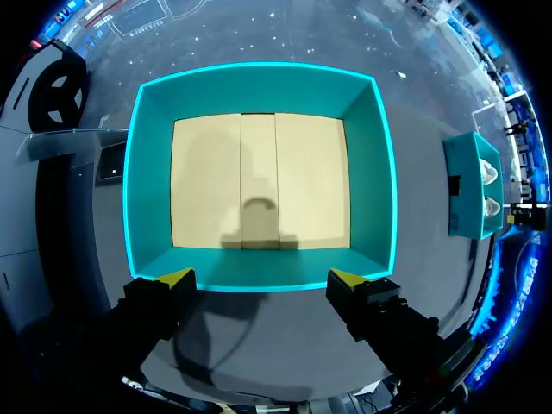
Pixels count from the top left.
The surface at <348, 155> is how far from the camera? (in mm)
Estimated at 331 mm.
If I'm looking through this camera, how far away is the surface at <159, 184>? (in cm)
Depth: 28.7 cm.
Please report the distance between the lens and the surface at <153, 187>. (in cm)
Depth: 26.4 cm.
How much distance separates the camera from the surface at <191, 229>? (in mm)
That's 329 mm.
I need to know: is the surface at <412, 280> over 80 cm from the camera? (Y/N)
N
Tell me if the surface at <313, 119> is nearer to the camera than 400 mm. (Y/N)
Y
